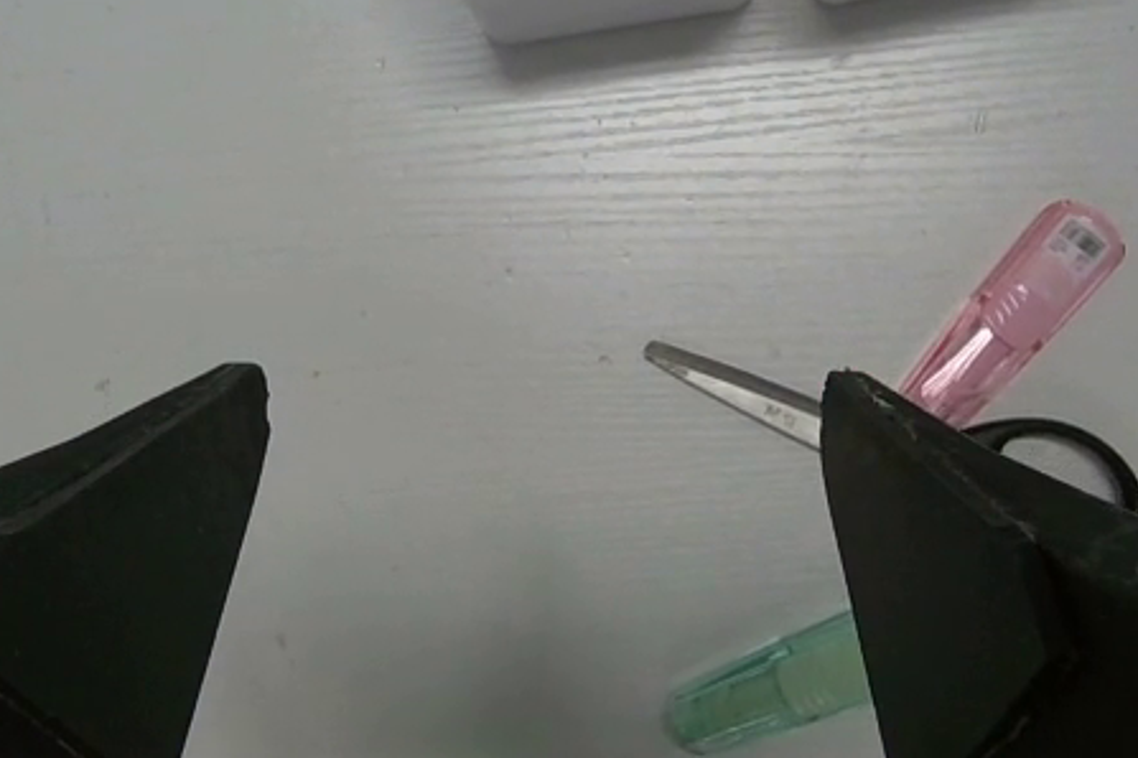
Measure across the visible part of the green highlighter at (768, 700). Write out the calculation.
True span ~ 2.5 cm
Opposite edges: (752, 651), (778, 731)
Span in pixels = sqrt((778 - 752)**2 + (731 - 651)**2) = 84 px
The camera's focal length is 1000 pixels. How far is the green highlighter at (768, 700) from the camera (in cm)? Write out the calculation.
Distance from the camera = focal length * true span / span in pixels = 1000 * 2.5 / 84 = 29.8 cm
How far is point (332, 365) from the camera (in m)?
0.333
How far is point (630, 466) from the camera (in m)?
0.323
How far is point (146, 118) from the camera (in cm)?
34.3
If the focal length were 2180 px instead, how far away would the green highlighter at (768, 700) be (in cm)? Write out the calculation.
Distance from the camera = focal length * true span / span in pixels = 2180 * 2.5 / 84 = 64.9 cm
